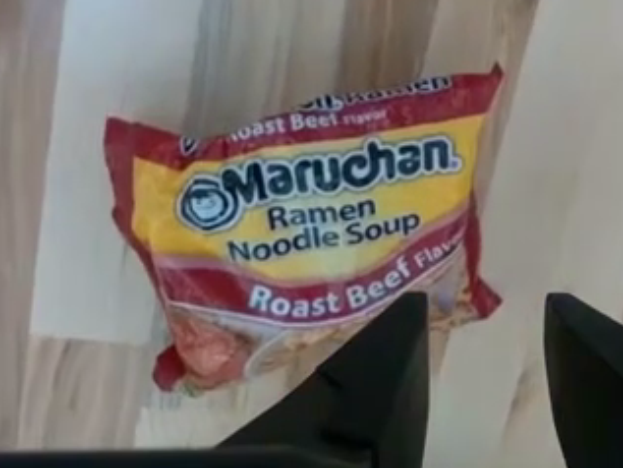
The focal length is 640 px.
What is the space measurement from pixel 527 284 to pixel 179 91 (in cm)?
17.5

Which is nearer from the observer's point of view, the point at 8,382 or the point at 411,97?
the point at 411,97

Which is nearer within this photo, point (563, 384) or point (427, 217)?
point (563, 384)

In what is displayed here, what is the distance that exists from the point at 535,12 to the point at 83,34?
0.572 ft

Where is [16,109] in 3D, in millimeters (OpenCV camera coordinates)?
(-101, -44, 243)

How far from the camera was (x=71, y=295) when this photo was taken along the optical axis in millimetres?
266

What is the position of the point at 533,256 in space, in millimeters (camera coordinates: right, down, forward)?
(105, 11, 287)

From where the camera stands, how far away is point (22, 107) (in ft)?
0.798

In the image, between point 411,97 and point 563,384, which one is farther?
point 411,97

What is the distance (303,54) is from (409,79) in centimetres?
4.4

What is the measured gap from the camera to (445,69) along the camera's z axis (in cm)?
25.6

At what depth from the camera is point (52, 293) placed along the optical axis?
0.265 metres

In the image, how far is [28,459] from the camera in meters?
0.039

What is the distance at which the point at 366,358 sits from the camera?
0.263ft

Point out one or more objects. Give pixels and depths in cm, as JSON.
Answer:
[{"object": "maroon Maruchan noodle packet", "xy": [307, 227], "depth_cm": 22.3}]

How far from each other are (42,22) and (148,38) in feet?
0.111

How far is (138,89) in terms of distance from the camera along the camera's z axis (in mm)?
245

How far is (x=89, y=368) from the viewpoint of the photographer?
276 mm
